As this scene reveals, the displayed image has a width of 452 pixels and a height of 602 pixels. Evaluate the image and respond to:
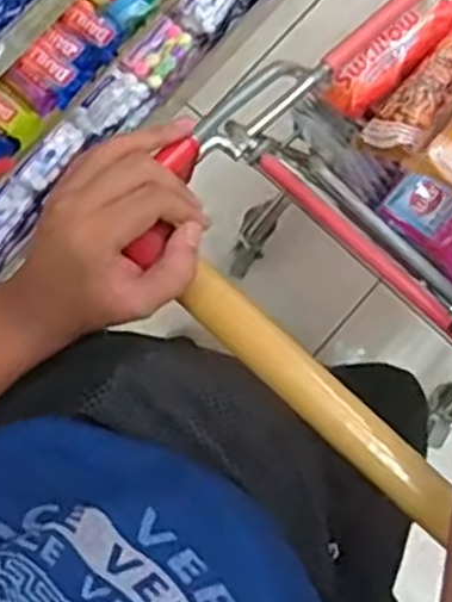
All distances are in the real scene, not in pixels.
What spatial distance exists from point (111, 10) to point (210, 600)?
2.589ft

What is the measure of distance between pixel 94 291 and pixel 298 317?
1.05 metres

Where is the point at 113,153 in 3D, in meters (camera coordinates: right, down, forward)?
(-0.061, -0.081, 0.459)

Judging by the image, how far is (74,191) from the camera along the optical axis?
451 millimetres

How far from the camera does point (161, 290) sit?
459 mm

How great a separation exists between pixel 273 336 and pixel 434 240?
163mm

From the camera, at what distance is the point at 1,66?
32.70 inches

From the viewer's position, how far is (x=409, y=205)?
1.925ft

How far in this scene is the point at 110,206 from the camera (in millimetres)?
441

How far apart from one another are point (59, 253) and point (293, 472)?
7.91 inches

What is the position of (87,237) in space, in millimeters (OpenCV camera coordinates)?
(-71, -34, 439)

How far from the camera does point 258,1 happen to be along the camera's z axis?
4.251ft

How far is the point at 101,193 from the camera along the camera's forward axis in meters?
0.45

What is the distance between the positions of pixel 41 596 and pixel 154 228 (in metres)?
0.19

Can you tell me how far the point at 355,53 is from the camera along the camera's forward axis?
588mm

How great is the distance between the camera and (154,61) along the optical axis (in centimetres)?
124.6

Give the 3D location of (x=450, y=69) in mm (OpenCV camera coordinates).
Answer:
(158, -163, 574)
